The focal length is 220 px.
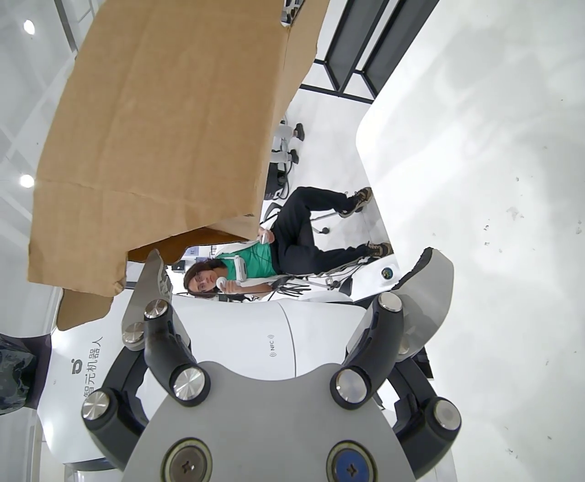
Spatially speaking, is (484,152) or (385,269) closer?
(484,152)

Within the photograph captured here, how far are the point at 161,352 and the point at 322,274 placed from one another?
3.846ft

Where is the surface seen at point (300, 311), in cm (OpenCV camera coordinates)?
(3.9, 16.9, 44.6)

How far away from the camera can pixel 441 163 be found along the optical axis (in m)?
0.327

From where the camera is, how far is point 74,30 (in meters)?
3.073

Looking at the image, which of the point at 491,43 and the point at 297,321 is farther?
the point at 297,321

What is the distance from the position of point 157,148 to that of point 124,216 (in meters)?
0.033

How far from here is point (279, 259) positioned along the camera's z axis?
1.296m

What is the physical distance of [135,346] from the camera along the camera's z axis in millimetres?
78

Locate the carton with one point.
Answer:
(160,137)

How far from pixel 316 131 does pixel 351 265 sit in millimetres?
1541

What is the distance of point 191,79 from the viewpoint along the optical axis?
9.9 cm

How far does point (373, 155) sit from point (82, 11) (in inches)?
213.11

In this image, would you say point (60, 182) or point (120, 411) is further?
point (60, 182)

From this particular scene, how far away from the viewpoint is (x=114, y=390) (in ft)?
0.222

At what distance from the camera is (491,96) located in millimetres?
250

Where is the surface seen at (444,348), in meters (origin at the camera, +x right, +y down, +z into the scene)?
(0.255, 0.185, 0.315)

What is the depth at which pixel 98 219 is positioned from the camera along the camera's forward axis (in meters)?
0.093
